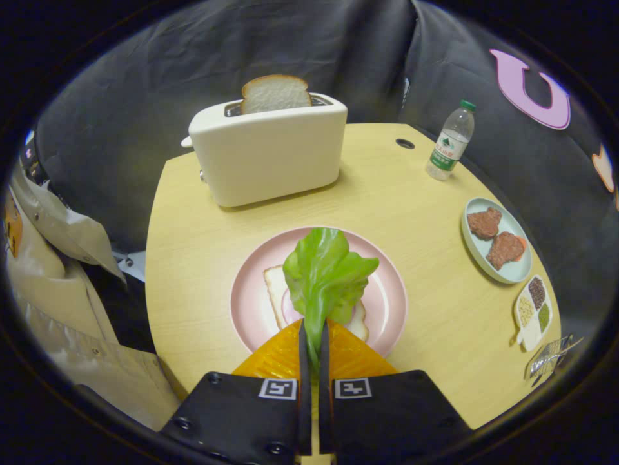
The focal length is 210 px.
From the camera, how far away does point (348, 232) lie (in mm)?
261

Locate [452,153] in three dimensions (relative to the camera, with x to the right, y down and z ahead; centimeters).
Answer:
(28.3, -18.7, 32.5)

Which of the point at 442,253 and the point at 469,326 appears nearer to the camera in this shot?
the point at 469,326

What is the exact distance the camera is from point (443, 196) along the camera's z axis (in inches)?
14.46

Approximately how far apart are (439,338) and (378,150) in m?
0.46

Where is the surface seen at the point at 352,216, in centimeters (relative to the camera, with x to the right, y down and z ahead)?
(6.7, -3.0, 32.4)

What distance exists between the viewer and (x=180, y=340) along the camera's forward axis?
196mm

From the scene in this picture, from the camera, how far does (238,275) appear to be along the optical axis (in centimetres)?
22.6

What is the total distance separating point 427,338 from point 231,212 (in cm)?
35.5

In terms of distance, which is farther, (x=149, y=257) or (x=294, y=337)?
(x=149, y=257)

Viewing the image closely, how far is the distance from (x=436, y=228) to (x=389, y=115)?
62.4cm

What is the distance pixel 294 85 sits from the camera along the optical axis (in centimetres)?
21.2

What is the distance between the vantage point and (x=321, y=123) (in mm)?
234

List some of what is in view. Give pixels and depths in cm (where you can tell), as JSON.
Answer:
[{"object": "pale tray", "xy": [471, 242], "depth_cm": 26.6}, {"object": "round wooden table", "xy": [410, 213], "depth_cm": 33.4}, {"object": "leafy greens", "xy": [326, 274]}, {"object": "water bottle", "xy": [450, 142]}, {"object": "cream toaster", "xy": [268, 152], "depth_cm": 24.8}, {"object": "pink plate", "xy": [249, 284], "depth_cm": 23.4}]

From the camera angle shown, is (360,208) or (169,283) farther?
(360,208)

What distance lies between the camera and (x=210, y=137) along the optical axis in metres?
0.20

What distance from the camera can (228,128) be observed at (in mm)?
199

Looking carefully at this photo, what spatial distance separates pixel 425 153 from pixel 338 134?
13.88 inches
